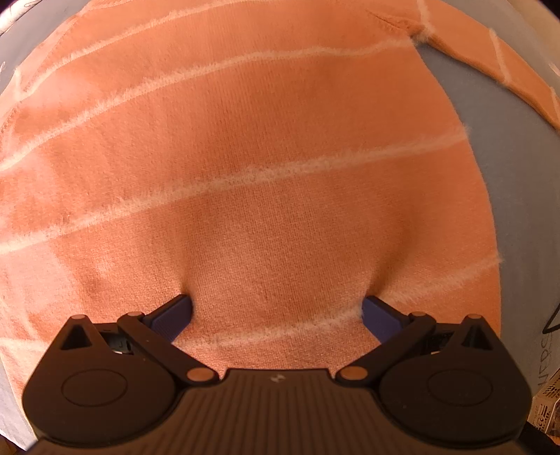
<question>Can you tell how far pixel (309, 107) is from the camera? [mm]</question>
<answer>146 mm.</answer>
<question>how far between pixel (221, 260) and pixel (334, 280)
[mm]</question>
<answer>approx 62 mm</answer>
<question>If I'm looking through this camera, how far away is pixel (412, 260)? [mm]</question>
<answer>The camera is 142 mm from pixel (412, 260).</answer>
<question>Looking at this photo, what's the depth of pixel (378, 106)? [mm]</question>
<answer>Estimated at 148 mm.</answer>
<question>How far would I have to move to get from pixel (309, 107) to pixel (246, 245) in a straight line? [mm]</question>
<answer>Around 91 mm, point to point.</answer>
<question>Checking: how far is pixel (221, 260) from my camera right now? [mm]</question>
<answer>Pixel (221, 260) sits about 139 mm away.</answer>
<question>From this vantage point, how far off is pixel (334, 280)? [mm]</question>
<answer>140 mm from the camera.</answer>
